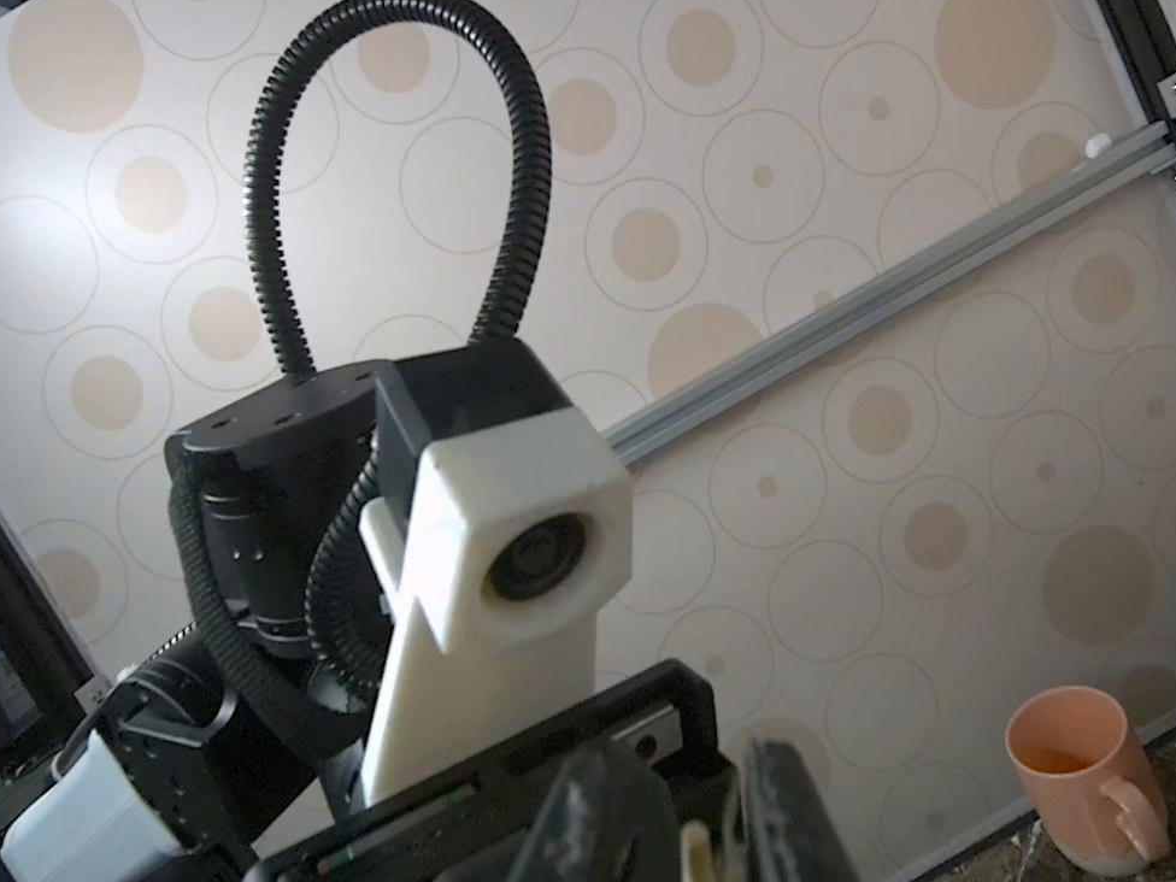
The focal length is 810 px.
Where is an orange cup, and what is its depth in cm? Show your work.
Position in the image: (1097, 811)
Edge pixels: (1035, 808), (1145, 755)
Size in pixels = √((1145 - 1035)² + (808 - 755)²) = 122 px
Actual size ≈ 8.5 cm
Depth = focal length × actual size / size in pixels = 810 × 8.5 / 122 = 56.4 cm
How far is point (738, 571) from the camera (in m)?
0.71
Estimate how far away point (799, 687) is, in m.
0.73
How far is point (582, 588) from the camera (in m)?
0.14
